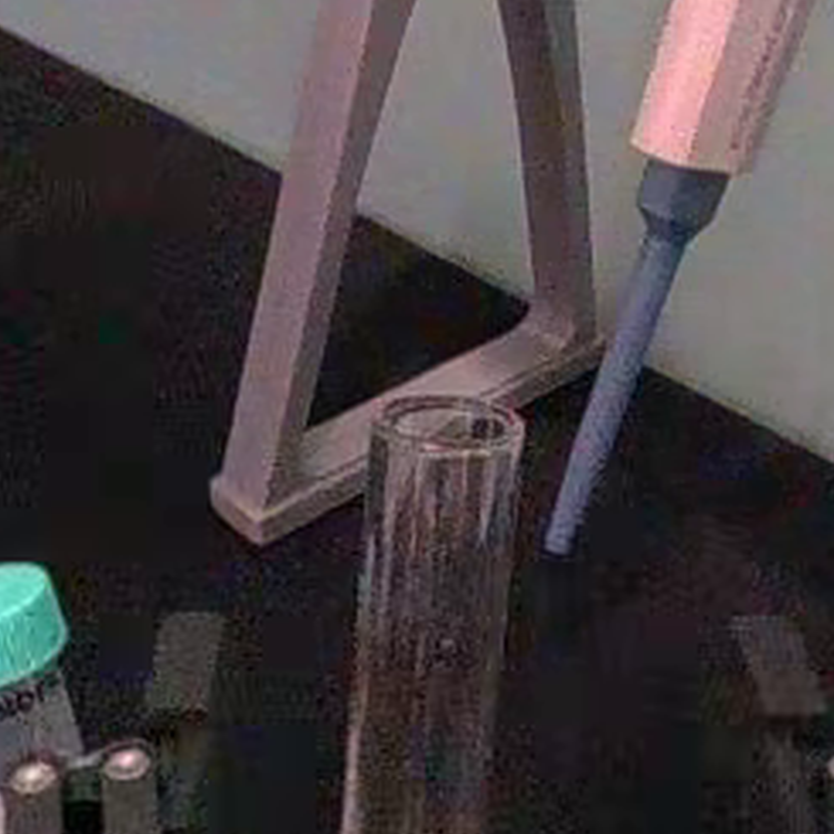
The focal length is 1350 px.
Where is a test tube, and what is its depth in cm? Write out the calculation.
Position in the image: (434, 648)
Edge pixels: (356, 668), (498, 679)
Apparent span = sqrt((498 - 356)**2 + (679 - 668)**2) = 142 px
True span ~ 1.7 cm
Depth = focal length * true span / apparent span = 1350 * 1.7 / 142 = 16.2 cm
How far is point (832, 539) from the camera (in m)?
0.42
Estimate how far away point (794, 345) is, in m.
0.46
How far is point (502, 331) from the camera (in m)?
0.52
